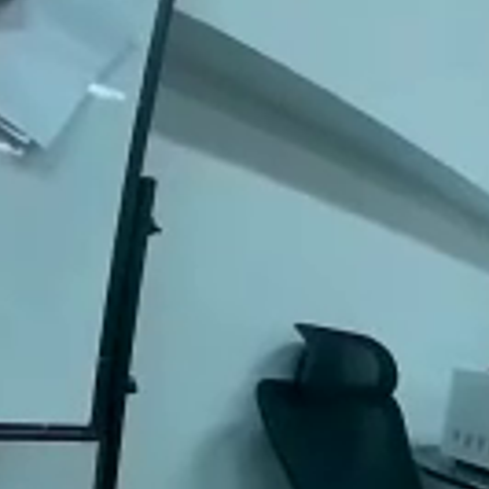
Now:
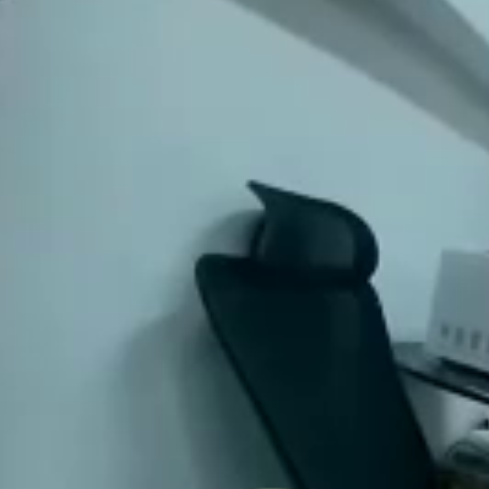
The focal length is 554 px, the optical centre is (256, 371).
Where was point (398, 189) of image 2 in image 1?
[421, 318]
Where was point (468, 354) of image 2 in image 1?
[475, 455]
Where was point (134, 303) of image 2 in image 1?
[208, 413]
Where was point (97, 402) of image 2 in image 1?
[178, 487]
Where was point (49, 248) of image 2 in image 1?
[151, 372]
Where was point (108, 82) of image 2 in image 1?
[195, 253]
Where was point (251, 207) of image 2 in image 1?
[296, 342]
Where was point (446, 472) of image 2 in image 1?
out of view
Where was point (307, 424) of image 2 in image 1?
out of view
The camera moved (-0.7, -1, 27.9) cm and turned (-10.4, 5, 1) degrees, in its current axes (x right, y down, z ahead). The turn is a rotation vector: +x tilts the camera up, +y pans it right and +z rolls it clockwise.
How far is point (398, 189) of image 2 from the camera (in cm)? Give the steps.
Same point in image 1: (421, 318)
Lens distortion: too large to triangulate
Estimated depth ≈ 124.6 cm
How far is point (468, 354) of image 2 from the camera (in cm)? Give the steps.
Same point in image 1: (475, 455)
Lens distortion: too large to triangulate
Estimated depth ≈ 110.3 cm
